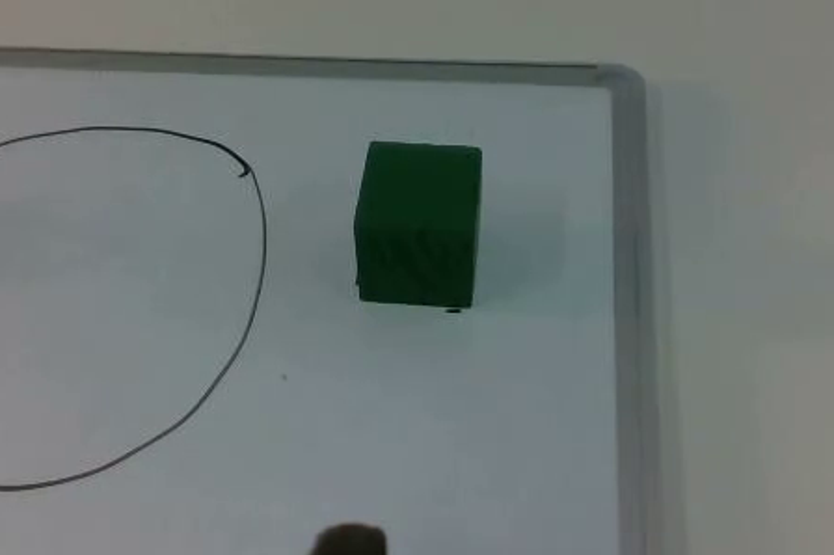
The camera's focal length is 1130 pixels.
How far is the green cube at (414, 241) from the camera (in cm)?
47.9
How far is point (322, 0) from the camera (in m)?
0.640
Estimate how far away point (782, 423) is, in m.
0.444
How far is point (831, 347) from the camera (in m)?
0.469
